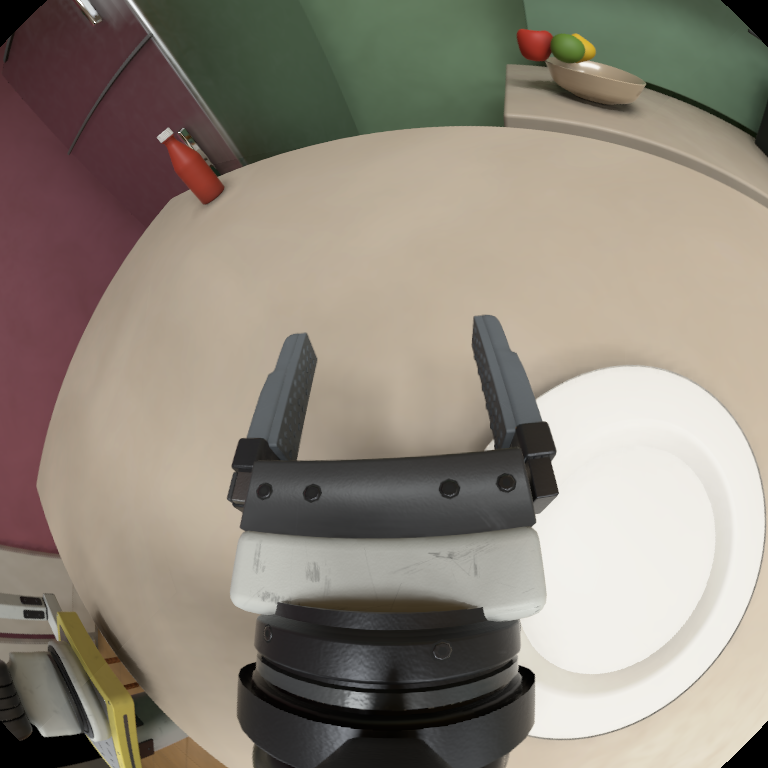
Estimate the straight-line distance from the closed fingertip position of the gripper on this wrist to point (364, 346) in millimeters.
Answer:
96

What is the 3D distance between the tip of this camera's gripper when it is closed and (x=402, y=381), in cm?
7.8

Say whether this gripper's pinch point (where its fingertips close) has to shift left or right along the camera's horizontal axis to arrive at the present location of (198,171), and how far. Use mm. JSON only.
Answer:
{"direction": "left", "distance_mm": 337}

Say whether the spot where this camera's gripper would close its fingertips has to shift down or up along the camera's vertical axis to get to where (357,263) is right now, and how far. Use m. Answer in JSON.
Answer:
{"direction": "up", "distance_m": 0.087}

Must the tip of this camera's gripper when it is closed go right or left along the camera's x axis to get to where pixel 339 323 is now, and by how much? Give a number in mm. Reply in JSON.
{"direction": "left", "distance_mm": 38}

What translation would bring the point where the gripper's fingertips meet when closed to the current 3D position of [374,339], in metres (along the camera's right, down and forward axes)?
(-0.010, -0.013, 0.094)

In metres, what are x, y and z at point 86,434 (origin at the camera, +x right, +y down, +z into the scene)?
(-0.470, 0.080, 0.319)

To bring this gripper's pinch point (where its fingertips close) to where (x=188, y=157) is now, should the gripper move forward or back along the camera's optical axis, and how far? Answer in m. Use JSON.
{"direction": "forward", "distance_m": 0.231}

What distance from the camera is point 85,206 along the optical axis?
104.7cm

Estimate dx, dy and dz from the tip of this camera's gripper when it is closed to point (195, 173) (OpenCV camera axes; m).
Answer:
(-0.342, -0.359, 0.260)

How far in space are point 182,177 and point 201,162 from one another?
0.044 meters

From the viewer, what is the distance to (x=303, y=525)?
63mm

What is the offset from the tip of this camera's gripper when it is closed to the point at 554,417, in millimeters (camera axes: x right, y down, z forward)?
(91, 38, 23)

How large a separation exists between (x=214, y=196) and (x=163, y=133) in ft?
0.560

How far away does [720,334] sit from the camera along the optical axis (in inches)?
5.47

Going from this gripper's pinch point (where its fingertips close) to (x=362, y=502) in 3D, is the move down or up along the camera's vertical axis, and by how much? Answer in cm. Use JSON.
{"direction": "down", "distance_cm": 4.6}

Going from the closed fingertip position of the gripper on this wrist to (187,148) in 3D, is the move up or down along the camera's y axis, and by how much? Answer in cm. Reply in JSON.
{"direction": "up", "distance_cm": 39.8}

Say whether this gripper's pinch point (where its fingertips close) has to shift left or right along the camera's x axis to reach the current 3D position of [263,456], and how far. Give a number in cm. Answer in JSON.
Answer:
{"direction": "left", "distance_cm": 3.9}

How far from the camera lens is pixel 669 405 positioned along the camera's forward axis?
13.0cm

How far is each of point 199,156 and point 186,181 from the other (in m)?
0.052
